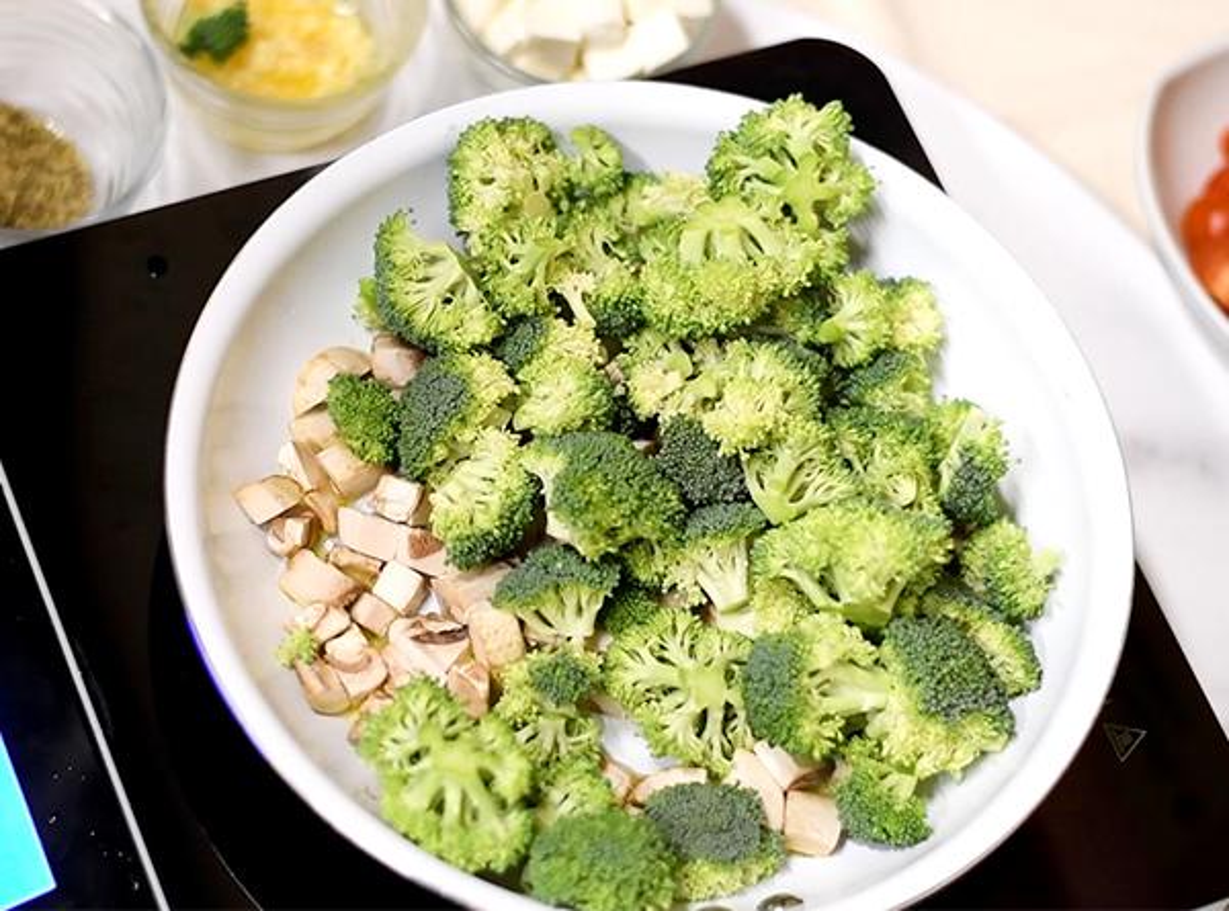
The z-distance from the camera to the broccoli floret @ (855, 557) is 67.2 centimetres.
The z-distance from the camera to the diced mushroom piece @ (758, 785) is 68.2 centimetres.
The z-distance from the camera to point (515, 41) is 79.9 centimetres.
The z-distance from the camera to point (388, 488) is 71.5 centimetres.
The z-distance from the camera to point (683, 697) is 68.4 centimetres.
The z-distance from the camera to point (248, 435) is 71.3 centimetres.
